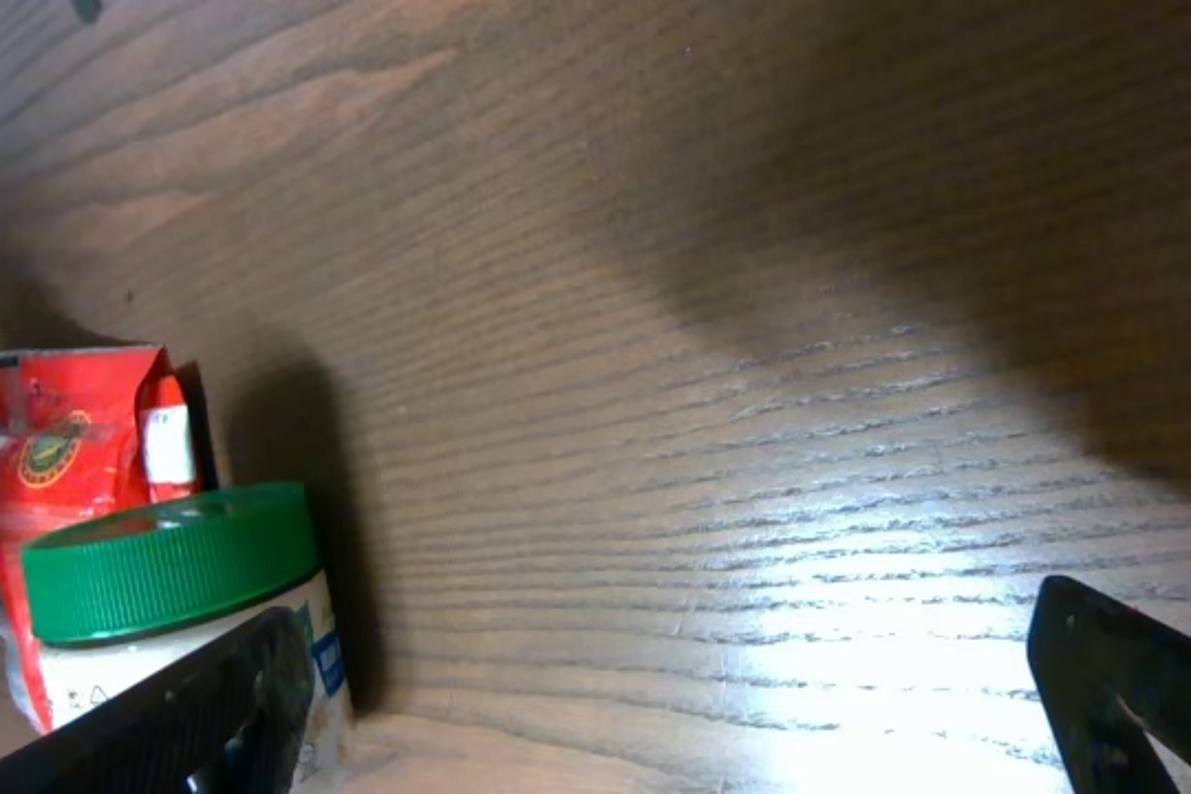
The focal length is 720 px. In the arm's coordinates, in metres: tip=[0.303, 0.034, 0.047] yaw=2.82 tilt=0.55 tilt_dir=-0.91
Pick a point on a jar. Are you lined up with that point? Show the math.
Jar: pixel (159, 574)
Where the gripper would land: (784, 528)
Error right in the picture ≈ -0.135 m
Error up in the picture ≈ -0.019 m
Picture right, in the arm's axes = (cos(yaw), sin(yaw)) = (cos(2.82), sin(2.82)) = (-0.949, 0.316)
Picture up, in the arm's axes = (-sin(yaw), cos(yaw)) = (-0.316, -0.949)
Move = error right * picture right + error up * picture up = -0.135 * (-0.949, 0.316) + (-0.019) * (-0.316, -0.949) = (0.134, -0.025) m
New position = tip + move = (0.303, 0.034) + (0.134, -0.025) = (0.437, 0.009) m
Length of the move = sqrt(0.134^2 + (-0.025)^2) = 0.136 m
Lined up (within 0.02 m)? 0.136 >= 0.02, so no
